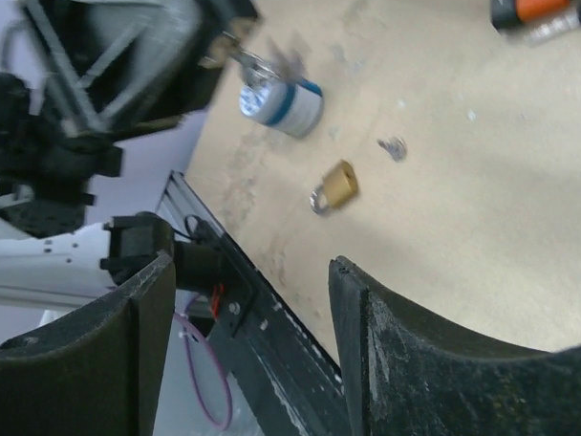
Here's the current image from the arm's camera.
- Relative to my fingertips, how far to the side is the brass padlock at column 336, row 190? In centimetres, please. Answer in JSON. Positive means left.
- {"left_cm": -8}
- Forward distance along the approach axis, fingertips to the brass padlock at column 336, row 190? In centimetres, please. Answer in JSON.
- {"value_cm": 19}
